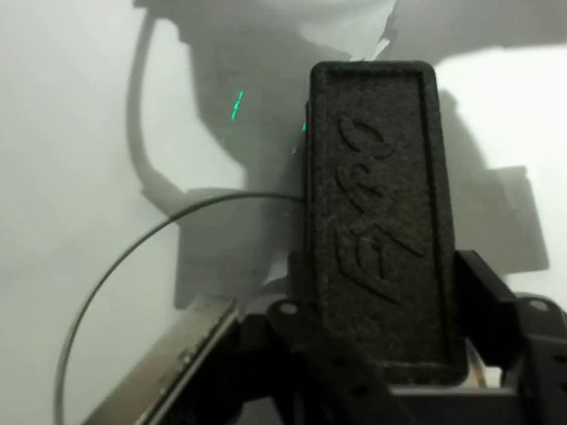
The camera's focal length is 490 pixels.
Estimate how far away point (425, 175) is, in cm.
16.8
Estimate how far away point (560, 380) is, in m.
0.091
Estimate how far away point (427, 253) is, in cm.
15.7
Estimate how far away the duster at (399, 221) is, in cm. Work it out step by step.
Actual size ≈ 4.8 cm
Endpoints: (305, 229), (452, 217)
Size in pixels = √((452 − 305)² + (229 − 217)²) = 147 px
Depth = focal length × actual size / size in pixels = 490 × 4.8 / 147 = 16.0 cm
